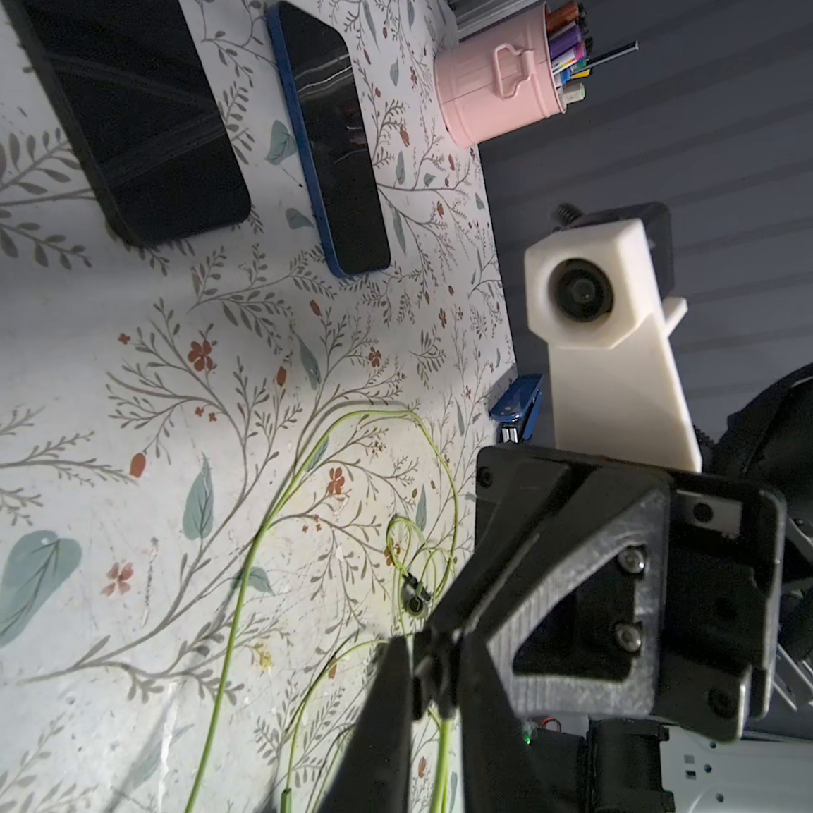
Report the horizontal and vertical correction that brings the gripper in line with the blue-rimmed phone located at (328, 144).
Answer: left: 2.6 inches and up: 3.2 inches
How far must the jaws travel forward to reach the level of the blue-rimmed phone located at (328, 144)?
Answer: approximately 10.5 inches
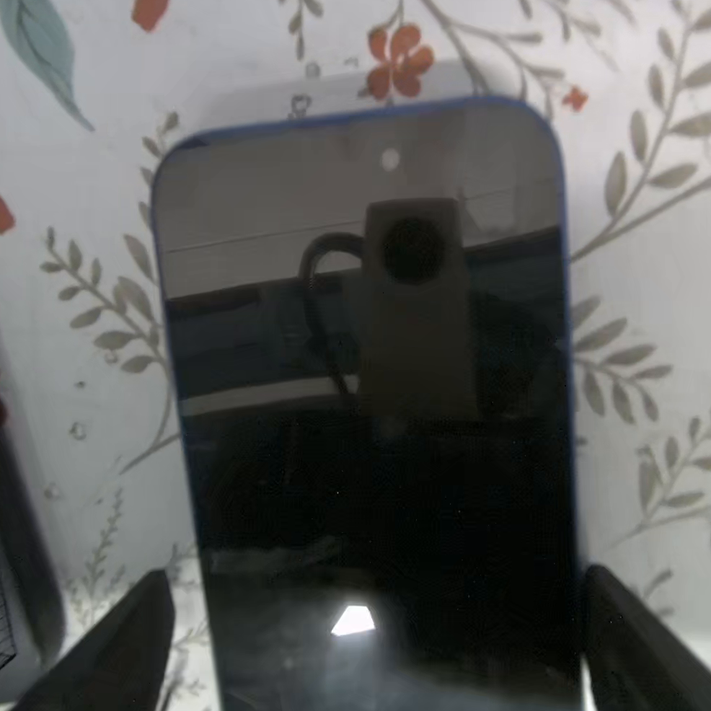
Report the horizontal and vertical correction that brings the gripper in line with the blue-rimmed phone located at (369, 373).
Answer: left: 0.0 inches and up: 1.6 inches
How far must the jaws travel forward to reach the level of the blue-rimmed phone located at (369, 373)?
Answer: approximately 0.4 inches
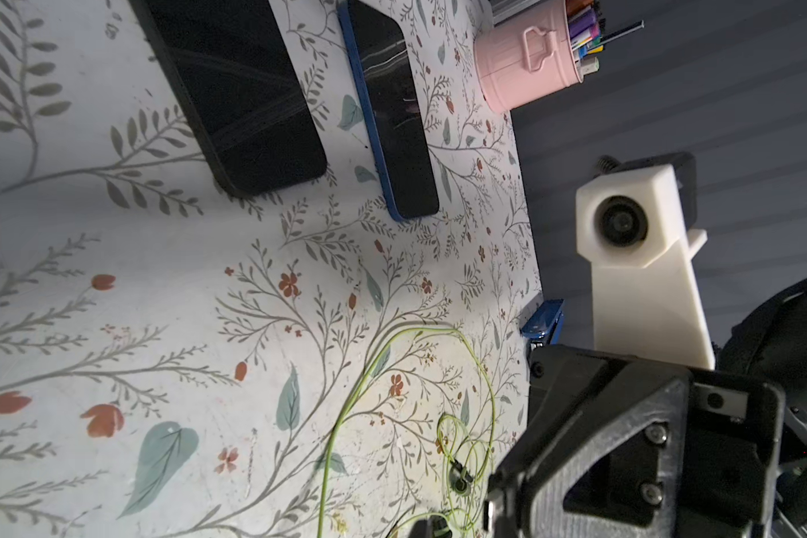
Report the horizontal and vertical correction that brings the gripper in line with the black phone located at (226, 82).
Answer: left: 4.5 inches and up: 3.9 inches
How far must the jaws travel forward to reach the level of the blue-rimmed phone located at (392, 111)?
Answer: approximately 10.9 inches
